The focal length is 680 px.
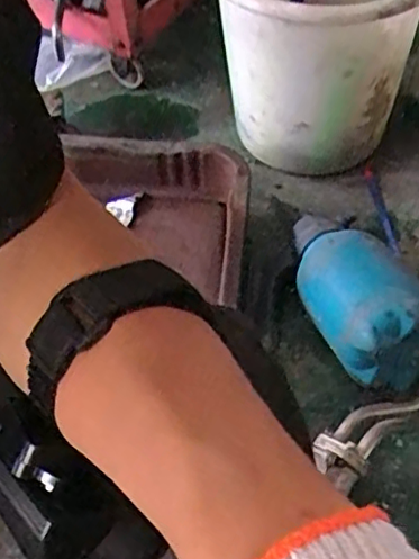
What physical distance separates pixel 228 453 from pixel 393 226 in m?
0.89

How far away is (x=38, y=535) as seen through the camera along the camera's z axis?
0.763 feet

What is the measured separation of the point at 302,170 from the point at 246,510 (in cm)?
93.1

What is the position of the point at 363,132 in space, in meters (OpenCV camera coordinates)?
(0.228, -0.216, 1.003)

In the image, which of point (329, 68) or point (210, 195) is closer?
point (329, 68)

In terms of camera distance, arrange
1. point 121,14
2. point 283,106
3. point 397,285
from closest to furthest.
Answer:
point 397,285, point 283,106, point 121,14

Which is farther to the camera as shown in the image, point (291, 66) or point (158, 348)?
point (291, 66)

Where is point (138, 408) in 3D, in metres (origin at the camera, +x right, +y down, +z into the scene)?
(-0.021, 0.038, 0.198)

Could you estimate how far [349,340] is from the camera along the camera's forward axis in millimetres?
746

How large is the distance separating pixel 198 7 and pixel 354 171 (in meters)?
0.41

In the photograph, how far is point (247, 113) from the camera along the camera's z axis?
1028 mm

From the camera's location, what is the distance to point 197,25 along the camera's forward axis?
3.994 feet

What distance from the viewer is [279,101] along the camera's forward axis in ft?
3.08

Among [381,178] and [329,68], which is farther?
[381,178]

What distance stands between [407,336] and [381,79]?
364 millimetres

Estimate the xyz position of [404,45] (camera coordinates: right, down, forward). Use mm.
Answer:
(261, -311, 912)

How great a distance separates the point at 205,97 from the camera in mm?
1276

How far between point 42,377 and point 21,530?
0.06 metres

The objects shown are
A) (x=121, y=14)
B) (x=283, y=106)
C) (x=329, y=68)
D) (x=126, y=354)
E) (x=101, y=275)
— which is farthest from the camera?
(x=121, y=14)

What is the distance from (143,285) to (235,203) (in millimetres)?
745

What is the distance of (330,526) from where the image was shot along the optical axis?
0.512 ft

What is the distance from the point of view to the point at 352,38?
0.81m

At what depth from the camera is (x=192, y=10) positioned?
3.987 ft
